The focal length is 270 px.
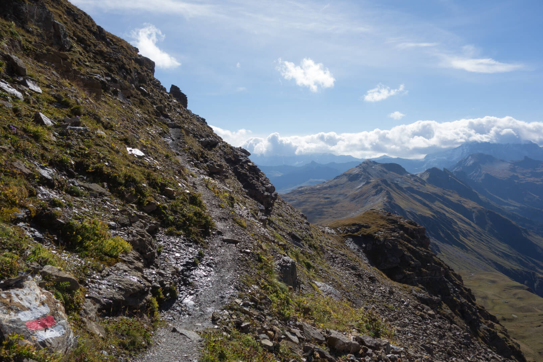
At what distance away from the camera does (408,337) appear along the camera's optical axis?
2744 cm

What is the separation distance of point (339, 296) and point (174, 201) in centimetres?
2287

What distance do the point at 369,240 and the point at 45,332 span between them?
268 ft

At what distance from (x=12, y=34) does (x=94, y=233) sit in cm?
2310

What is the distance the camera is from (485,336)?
62.7m

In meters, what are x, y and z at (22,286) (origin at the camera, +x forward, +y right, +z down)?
(6.96, -6.53, 2.75)

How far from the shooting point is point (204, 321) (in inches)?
488

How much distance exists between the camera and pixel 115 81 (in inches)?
1410

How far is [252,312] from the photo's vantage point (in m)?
13.8

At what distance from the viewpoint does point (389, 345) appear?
1691 cm

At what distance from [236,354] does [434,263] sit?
81.3 meters

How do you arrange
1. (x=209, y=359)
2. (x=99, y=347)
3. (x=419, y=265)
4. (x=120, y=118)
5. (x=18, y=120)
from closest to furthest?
(x=99, y=347) < (x=209, y=359) < (x=18, y=120) < (x=120, y=118) < (x=419, y=265)

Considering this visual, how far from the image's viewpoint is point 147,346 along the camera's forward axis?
9594 mm

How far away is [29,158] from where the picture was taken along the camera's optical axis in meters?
13.1

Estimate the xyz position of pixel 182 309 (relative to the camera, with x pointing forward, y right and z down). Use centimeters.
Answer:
(1285, -429, 622)

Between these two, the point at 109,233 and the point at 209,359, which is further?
the point at 109,233

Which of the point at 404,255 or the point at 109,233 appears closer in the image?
the point at 109,233

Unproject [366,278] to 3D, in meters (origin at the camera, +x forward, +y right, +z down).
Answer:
(47.47, 17.03, 17.45)

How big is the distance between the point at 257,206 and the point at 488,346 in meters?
58.8

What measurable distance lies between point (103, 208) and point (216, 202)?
1321 cm

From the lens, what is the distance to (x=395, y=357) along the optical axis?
16.4m

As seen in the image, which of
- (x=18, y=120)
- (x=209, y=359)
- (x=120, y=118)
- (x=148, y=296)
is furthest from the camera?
(x=120, y=118)
